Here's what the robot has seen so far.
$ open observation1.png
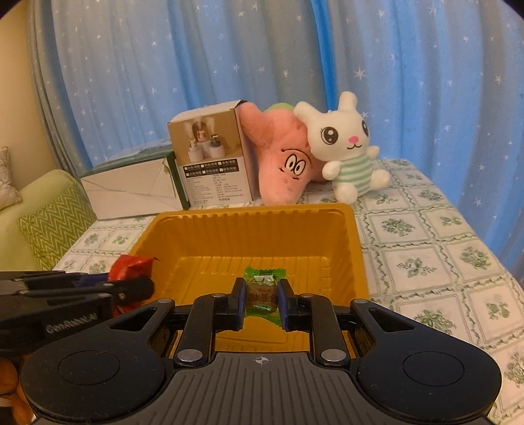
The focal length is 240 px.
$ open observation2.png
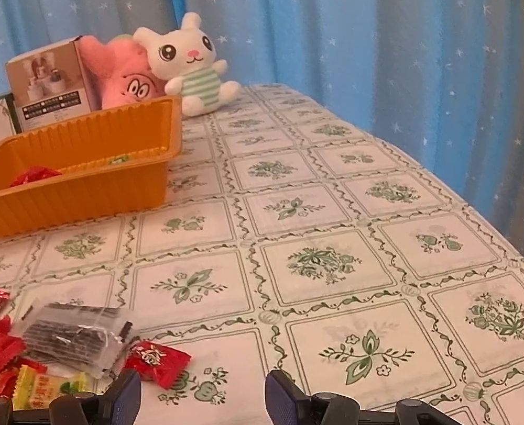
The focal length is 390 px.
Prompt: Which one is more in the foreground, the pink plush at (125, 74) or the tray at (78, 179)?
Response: tray

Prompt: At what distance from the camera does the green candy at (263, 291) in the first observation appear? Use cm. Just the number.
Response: 13.2

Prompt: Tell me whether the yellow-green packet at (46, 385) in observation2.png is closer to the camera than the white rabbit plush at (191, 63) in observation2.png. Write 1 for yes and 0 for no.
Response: 1

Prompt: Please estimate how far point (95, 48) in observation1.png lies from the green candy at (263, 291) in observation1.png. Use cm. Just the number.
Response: 119.2

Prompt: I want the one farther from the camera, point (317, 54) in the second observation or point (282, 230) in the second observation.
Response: point (317, 54) in the second observation

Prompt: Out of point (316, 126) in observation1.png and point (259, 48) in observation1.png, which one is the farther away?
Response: point (259, 48) in observation1.png

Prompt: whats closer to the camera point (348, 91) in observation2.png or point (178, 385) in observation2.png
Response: point (178, 385) in observation2.png

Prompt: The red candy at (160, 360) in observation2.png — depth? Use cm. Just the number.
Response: 20.3

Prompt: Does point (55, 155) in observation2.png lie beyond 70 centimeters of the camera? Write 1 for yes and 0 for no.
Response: 0

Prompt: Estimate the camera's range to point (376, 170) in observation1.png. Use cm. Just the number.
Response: 39.5

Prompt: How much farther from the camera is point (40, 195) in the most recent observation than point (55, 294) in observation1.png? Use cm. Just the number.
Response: 24.2

